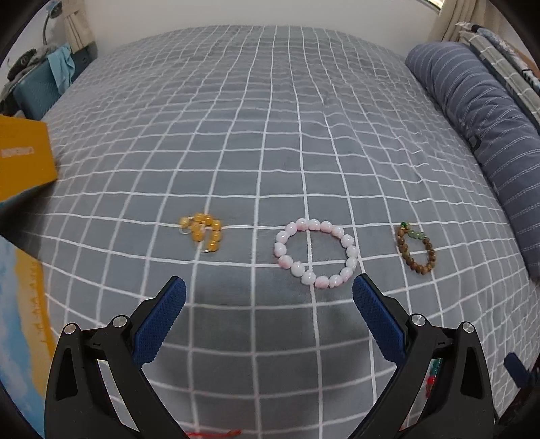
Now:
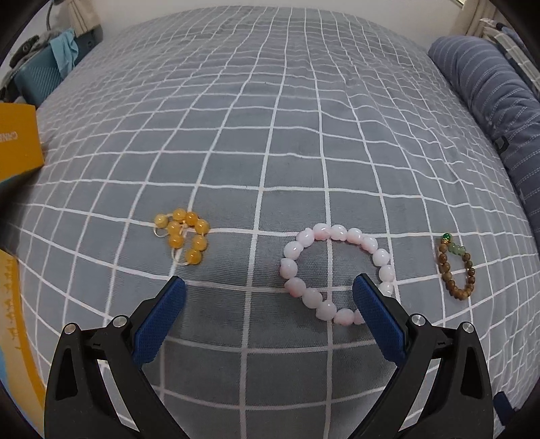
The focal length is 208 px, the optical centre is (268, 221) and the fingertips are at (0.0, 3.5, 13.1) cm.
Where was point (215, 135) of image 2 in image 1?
[219, 156]
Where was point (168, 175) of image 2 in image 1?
[185, 188]
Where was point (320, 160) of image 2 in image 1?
[300, 173]
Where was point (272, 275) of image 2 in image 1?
[269, 255]
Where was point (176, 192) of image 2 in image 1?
[193, 201]
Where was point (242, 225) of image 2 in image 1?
[246, 222]
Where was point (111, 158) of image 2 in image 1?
[132, 174]
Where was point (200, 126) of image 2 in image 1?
[206, 148]
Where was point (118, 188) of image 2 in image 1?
[143, 199]
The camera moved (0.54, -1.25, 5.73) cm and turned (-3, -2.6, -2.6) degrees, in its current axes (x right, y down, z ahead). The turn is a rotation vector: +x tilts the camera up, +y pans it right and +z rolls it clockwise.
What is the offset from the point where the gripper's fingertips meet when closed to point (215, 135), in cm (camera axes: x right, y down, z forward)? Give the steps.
Match in image 1: (219, 156)
Lens distortion: too large to triangulate
Depth ≈ 18.3 cm
Right of the camera ≈ -5.1 cm
Down from the camera ≈ -8.3 cm
From the fingertips = (right, down, depth) − fingertips = (-5.1, -8.3, 18.3) − (0.0, 3.5, 13.1) = (-5.1, -11.8, 5.2) cm
Would the fingertips close on that exact spot? no
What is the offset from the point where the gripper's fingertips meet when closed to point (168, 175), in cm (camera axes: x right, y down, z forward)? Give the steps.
Match in image 1: (185, 188)
Lens distortion: too large to triangulate
Depth ≈ 15.7 cm
Right of the camera ≈ -8.4 cm
Down from the camera ≈ -3.9 cm
From the fingertips = (right, down, depth) − fingertips = (-8.4, -3.9, 15.7) − (0.0, 3.5, 13.1) = (-8.4, -7.4, 2.6) cm
Would the fingertips close on that exact spot? no
